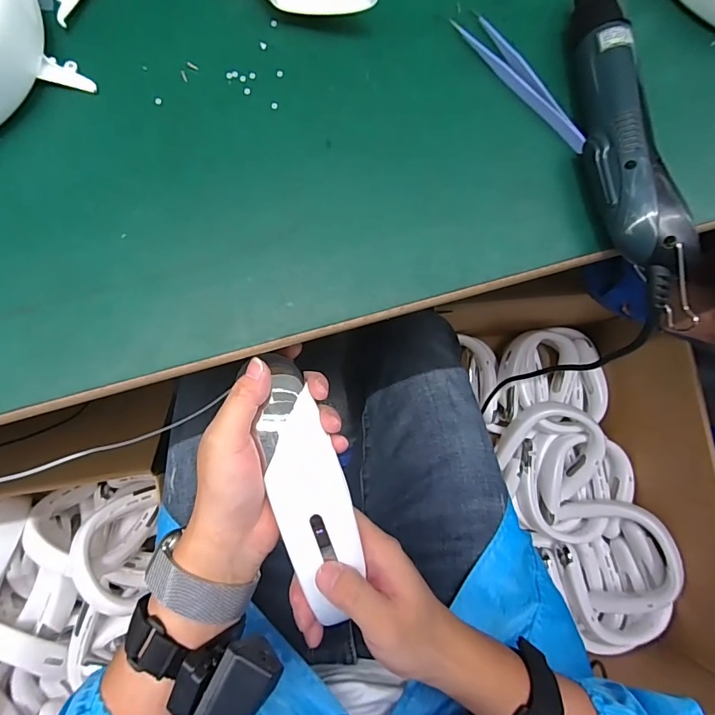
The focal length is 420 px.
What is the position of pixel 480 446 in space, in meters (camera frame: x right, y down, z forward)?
(0.131, 0.098, 0.476)

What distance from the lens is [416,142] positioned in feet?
0.940

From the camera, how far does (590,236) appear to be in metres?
0.292

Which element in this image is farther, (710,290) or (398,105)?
(710,290)

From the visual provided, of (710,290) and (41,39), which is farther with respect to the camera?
(710,290)

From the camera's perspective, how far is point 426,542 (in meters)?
0.418

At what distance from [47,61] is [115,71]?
4.2cm

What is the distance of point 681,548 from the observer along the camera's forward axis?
2.895 ft

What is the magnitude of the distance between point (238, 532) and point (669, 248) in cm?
31.2

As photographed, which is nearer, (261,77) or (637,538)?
(261,77)

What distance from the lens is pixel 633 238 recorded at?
0.895 ft

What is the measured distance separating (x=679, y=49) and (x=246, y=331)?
377mm

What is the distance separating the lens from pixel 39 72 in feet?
0.861

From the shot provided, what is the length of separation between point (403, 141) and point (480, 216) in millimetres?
73

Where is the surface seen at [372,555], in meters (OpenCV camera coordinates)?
(0.008, 0.131, 0.285)

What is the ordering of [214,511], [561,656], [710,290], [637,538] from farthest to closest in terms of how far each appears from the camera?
[710,290] → [637,538] → [561,656] → [214,511]

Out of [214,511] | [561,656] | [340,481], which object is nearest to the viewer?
[214,511]

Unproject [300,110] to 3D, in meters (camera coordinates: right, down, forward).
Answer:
(-0.040, -0.169, 0.285)

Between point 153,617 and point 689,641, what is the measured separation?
1.045 meters

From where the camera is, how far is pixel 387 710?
0.333 meters

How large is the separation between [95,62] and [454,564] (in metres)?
0.497

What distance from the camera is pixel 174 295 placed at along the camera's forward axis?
0.262 metres

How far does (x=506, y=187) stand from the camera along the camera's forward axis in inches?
11.26
